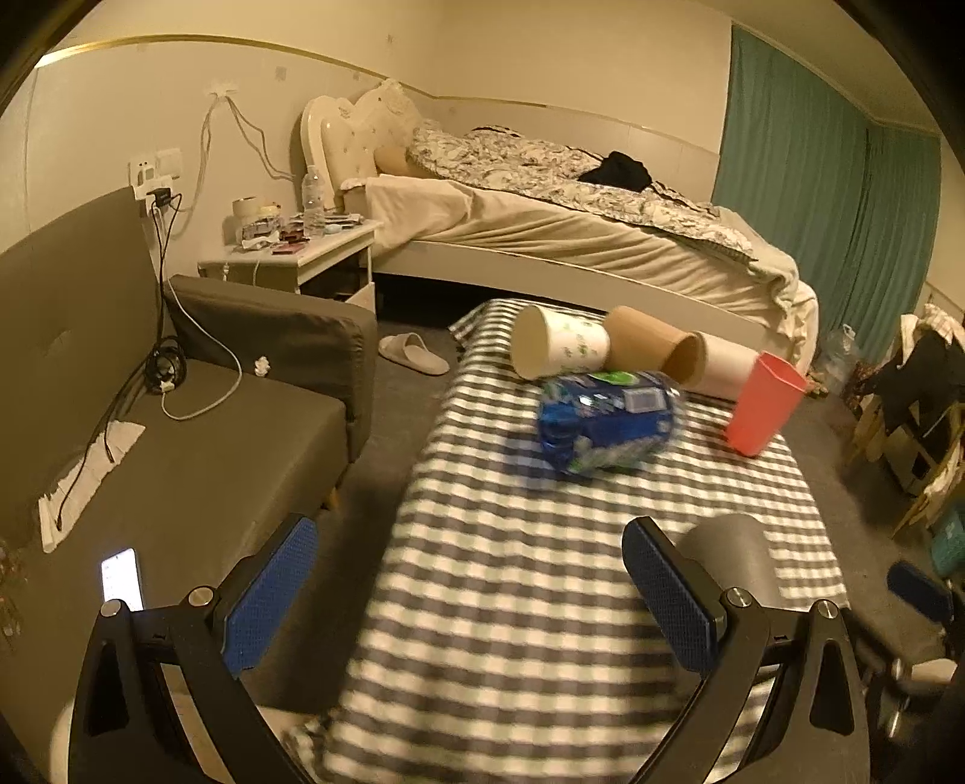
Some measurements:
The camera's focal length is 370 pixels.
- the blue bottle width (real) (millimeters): 67
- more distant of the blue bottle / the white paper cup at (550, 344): white paper cup
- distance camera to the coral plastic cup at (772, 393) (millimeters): 260
